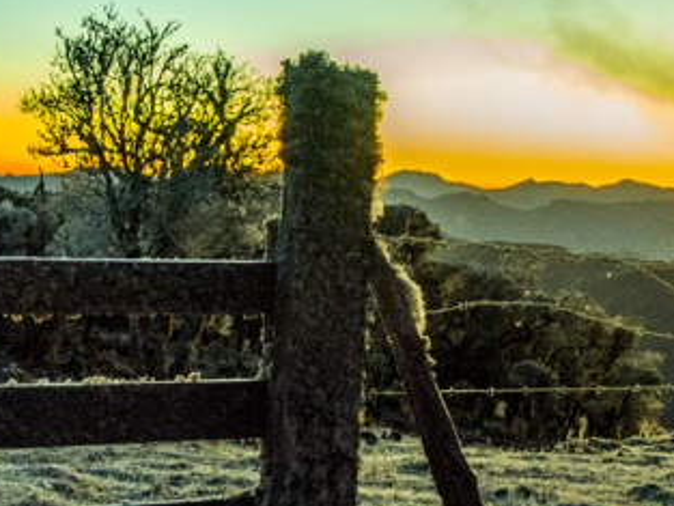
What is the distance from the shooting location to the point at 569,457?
15473 mm

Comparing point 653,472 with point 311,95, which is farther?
point 653,472

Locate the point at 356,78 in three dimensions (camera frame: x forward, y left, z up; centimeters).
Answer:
(424, -7, 69)

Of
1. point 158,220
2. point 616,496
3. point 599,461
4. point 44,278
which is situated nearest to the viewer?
point 44,278

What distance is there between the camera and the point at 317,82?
4169mm

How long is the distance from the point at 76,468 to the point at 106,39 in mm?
27830

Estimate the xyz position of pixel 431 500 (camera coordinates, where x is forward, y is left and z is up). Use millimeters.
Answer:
(11050, -964, -2576)

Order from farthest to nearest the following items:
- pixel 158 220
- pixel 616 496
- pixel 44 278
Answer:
pixel 158 220 > pixel 616 496 > pixel 44 278

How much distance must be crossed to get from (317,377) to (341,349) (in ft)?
0.47

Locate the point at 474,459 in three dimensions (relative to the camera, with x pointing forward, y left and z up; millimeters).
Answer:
(14813, -1884, -2875)

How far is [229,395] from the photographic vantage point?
4.12 m

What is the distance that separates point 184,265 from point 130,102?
34049 millimetres

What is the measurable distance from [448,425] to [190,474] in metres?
8.00

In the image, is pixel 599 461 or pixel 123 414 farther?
pixel 599 461

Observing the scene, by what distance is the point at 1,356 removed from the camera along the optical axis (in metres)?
26.8

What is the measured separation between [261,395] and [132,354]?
27564 mm

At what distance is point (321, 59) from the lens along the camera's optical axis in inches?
166

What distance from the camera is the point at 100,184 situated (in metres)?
37.4

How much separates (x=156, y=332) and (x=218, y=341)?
5.62m

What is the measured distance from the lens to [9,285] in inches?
148

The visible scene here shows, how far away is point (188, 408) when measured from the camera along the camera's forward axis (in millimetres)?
4026

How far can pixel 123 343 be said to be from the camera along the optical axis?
32.8 metres
